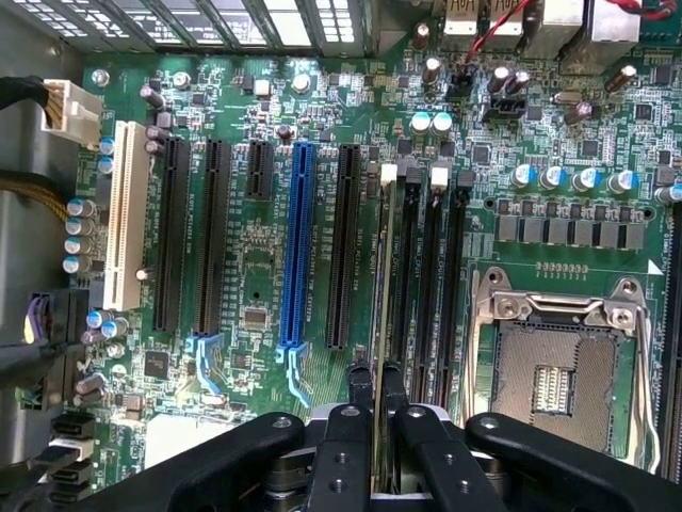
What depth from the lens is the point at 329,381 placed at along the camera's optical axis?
0.639 feet

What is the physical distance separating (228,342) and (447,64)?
6.44 inches

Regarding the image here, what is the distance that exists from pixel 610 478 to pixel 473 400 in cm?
10.6

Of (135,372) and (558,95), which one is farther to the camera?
(135,372)

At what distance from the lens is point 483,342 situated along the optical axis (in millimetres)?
186

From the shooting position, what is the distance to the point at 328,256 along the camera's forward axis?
7.66 inches

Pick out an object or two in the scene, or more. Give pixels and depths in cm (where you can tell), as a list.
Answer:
- empty processor socket [554,373]: 18.2 cm
- ram [383,310]

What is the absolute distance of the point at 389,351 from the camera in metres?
0.189

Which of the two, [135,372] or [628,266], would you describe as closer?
[628,266]

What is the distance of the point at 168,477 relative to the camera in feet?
0.256

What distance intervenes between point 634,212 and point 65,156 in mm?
266

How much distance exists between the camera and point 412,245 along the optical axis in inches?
7.38

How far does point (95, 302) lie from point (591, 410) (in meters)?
0.234

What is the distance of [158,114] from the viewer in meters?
0.202

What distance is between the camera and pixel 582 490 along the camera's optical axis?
0.262ft

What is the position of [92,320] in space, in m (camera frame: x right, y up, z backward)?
(-0.118, -0.028, -0.198)

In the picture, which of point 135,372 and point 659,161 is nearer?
point 659,161

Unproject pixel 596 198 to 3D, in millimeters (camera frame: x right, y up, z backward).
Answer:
(112, 27, -182)
